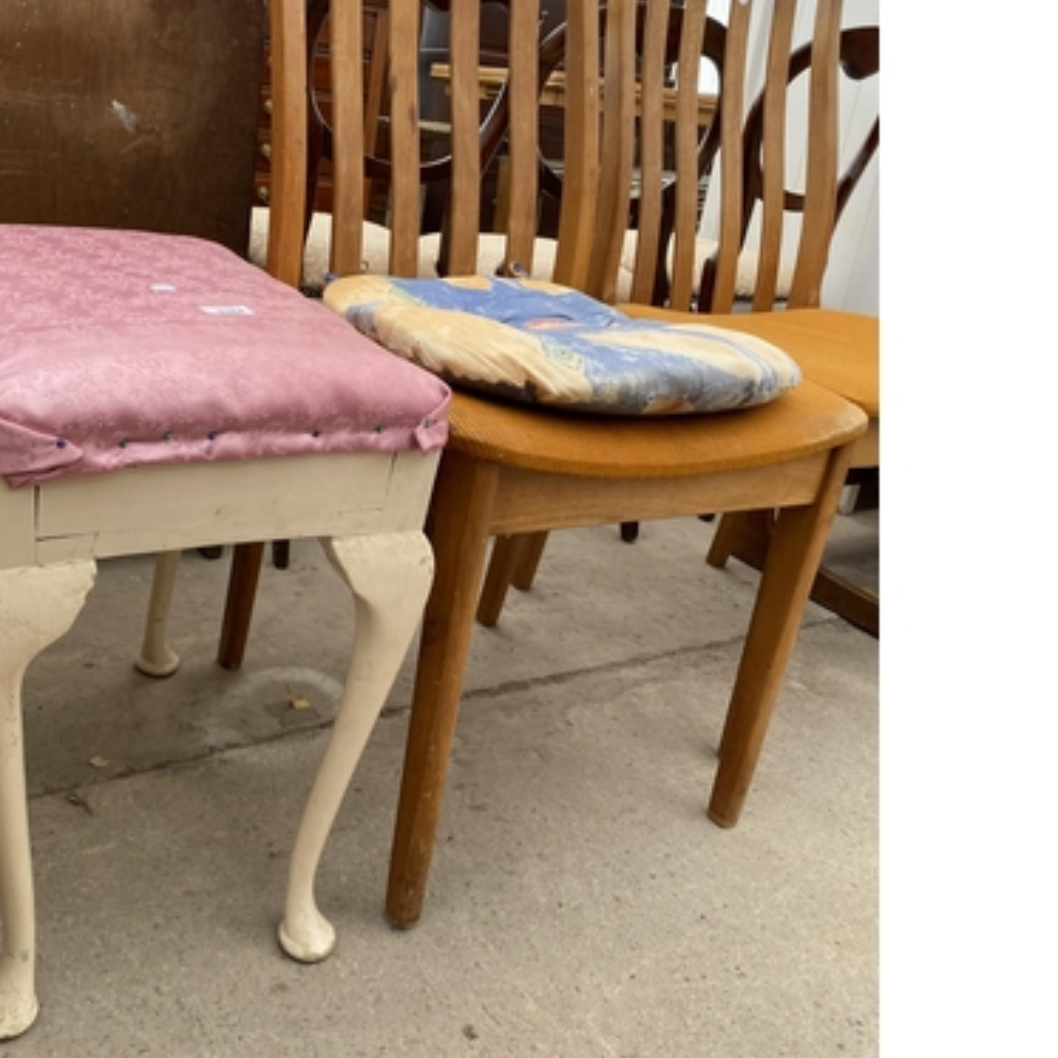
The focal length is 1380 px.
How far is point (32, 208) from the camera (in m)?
1.550
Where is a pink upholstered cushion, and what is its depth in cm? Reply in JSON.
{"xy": [137, 355], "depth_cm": 92.9}
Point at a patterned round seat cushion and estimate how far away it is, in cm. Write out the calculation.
Location: (563, 344)
Edge pixels: (324, 299), (795, 384)
Apparent size = √((795 - 324)² + (384 - 299)²) = 479 px
Physical size ≈ 39.8 cm
Distance = focal length × physical size / apparent size = 1380 × 39.8 / 479 = 114.7 cm
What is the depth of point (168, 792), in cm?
133.6
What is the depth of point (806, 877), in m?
1.336
